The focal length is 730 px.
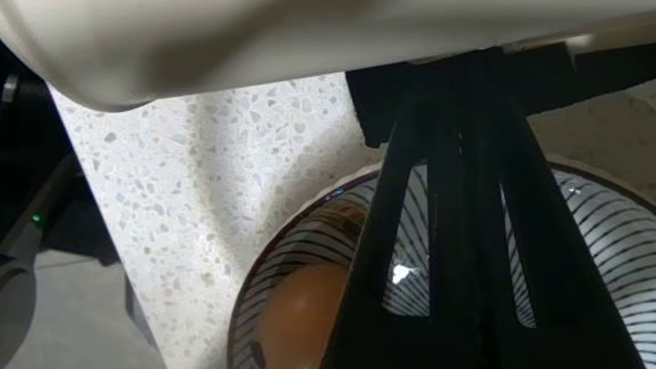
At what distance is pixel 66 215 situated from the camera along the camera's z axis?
1.119m

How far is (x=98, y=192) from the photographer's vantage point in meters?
0.289

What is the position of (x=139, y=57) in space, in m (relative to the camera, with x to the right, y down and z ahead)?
(-0.022, -0.015, 0.087)

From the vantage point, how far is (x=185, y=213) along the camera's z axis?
28.5 centimetres

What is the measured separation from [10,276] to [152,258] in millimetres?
537

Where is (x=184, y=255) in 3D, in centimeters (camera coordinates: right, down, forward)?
(-5.6, 2.7, 29.3)

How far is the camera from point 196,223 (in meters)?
0.286

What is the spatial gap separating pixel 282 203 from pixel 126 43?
0.192 m

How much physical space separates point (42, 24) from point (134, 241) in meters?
0.219

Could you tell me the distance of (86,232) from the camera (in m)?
1.118

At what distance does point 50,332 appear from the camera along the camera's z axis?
1332mm

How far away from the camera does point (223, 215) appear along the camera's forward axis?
28.2 cm

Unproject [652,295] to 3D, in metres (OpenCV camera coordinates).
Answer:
(0.106, 0.037, 0.233)

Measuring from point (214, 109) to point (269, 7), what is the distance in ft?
0.606

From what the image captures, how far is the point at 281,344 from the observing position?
24.9cm

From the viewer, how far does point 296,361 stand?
0.249 m
